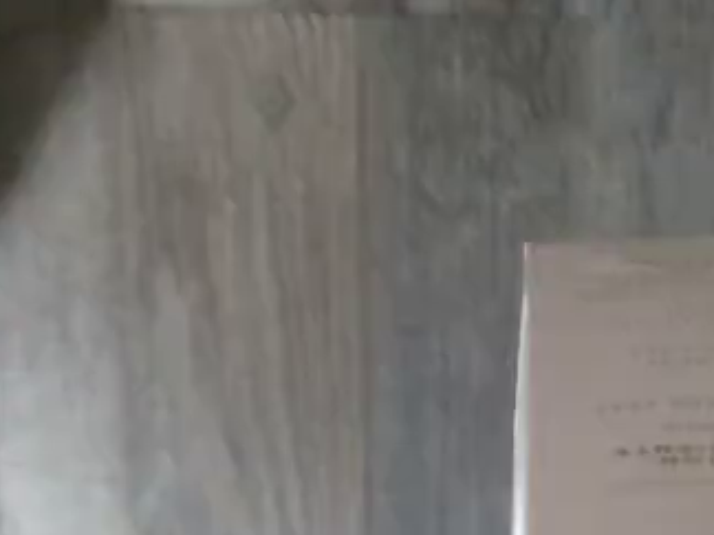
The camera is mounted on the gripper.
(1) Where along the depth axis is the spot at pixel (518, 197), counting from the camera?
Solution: about 52.0 cm
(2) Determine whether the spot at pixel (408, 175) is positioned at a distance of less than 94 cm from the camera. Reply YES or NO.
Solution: YES
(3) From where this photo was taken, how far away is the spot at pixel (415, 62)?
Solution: about 51.3 cm
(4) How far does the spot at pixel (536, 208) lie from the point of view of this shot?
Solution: about 52.0 cm
